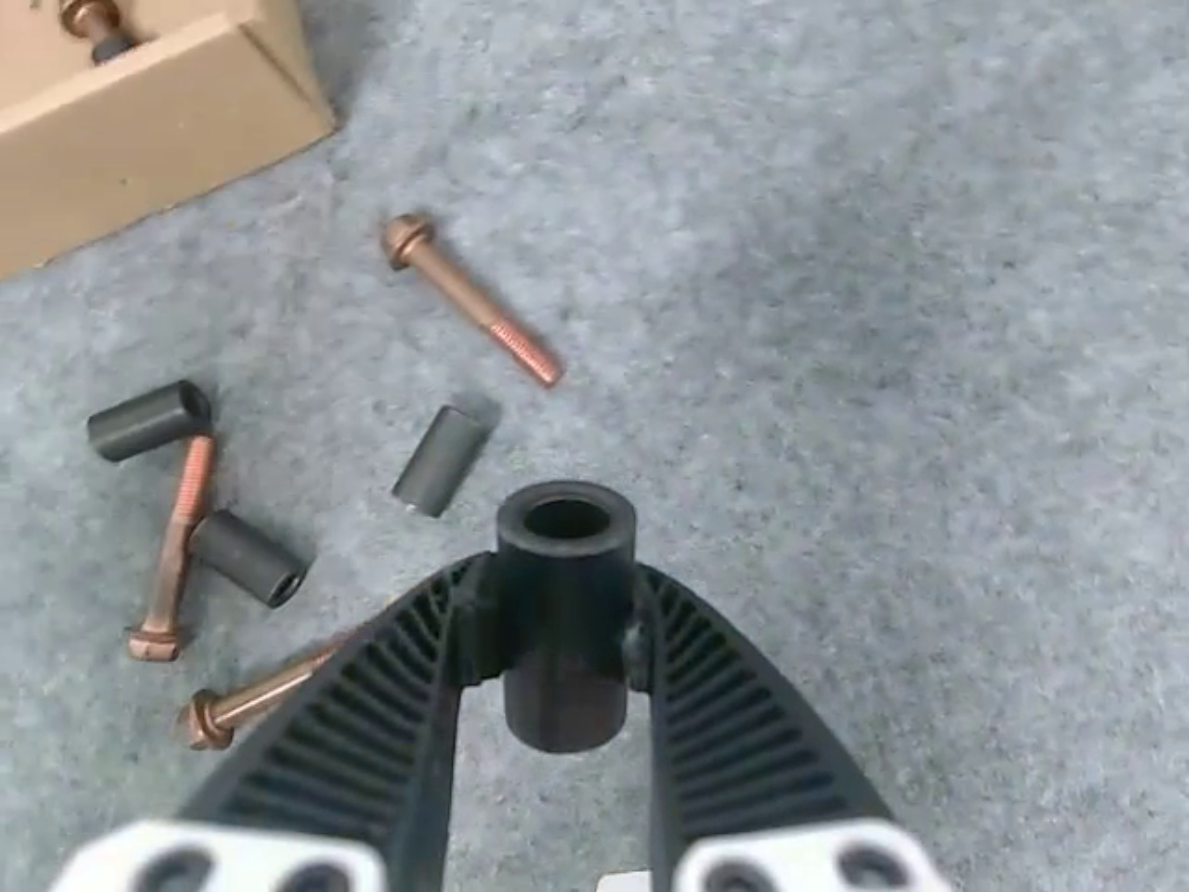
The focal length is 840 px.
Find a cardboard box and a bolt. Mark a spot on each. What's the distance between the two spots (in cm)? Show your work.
Cardboard box: at (108, 144), depth ≈ 25.2 cm
Bolt: at (405, 240), depth ≈ 27.6 cm
Offset across the image ≈ 8.7 cm
Depth offset = 27.6 − 25.2 = 2.4 cm
Distance = √(offset across the image² + depth offset²) = √(8.7² + 2.4²) = 9.0 cm
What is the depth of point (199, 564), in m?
0.289
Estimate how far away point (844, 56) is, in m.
0.284
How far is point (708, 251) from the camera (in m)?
0.282
